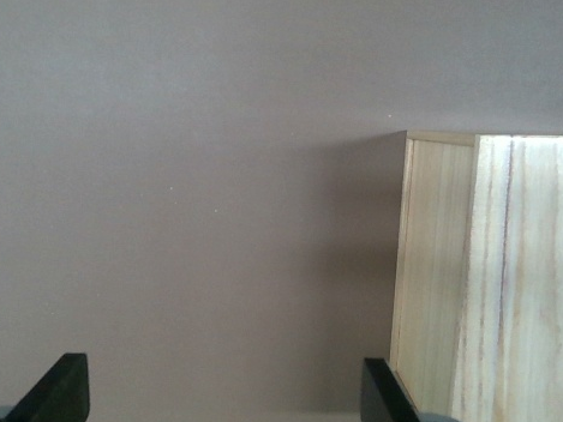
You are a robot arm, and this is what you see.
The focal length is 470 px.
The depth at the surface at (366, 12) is 58.5 centimetres.
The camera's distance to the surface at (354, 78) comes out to 60.0 centimetres.
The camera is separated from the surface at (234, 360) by 66.7 centimetres.
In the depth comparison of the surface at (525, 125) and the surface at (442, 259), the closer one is the surface at (442, 259).
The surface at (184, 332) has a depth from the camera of 65.5 centimetres.
